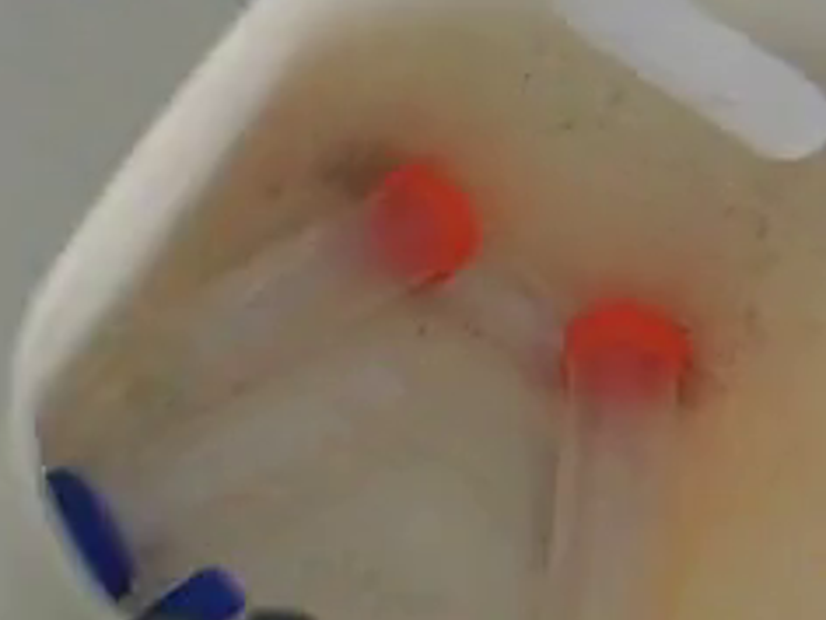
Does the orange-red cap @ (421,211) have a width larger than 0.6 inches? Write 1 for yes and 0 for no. 1
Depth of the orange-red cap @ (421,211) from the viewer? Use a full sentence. From the lens, the orange-red cap @ (421,211) is about 19.2 inches away.
